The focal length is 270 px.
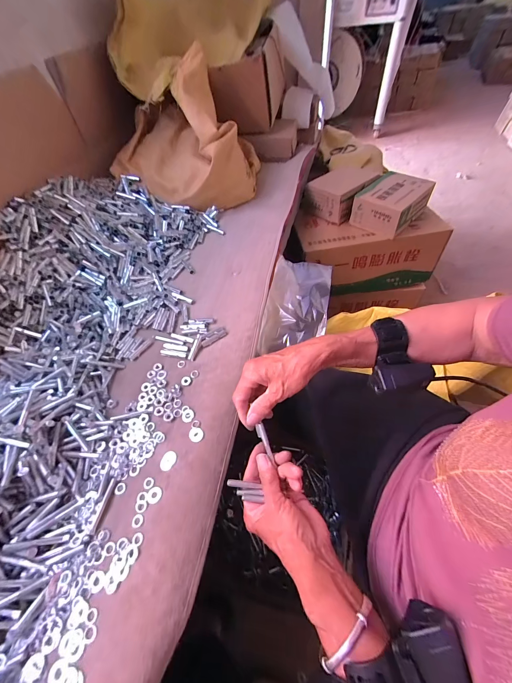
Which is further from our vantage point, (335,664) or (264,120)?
(264,120)

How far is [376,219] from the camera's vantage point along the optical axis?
26.73 inches

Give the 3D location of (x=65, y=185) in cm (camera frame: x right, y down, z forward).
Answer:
(-39.0, -32.0, 55.7)

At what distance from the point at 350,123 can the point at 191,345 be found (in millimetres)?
2122

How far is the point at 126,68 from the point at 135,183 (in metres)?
0.272

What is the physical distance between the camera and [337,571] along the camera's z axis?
0.262 m

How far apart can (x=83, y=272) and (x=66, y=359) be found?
0.613ft

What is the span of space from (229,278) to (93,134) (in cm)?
48.3

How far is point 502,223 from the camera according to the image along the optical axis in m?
1.200

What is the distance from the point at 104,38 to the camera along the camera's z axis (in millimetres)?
579

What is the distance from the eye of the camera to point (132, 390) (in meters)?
0.411

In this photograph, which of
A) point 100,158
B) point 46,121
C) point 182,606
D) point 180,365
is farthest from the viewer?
point 100,158

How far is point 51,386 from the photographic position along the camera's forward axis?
377mm

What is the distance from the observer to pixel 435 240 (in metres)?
0.701

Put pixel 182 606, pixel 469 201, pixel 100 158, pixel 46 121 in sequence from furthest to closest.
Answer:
pixel 469 201 → pixel 100 158 → pixel 46 121 → pixel 182 606

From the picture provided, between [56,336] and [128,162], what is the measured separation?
0.433 metres

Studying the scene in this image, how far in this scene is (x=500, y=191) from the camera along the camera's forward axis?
1294mm

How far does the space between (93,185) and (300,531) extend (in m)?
0.731

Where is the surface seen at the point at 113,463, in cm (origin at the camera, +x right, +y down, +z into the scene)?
(-18.3, 15.6, 35.0)

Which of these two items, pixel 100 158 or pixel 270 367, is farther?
pixel 100 158

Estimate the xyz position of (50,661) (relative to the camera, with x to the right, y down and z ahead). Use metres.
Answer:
(-0.188, 0.293, 0.250)

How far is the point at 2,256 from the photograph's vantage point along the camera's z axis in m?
0.494

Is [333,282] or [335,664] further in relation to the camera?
[333,282]
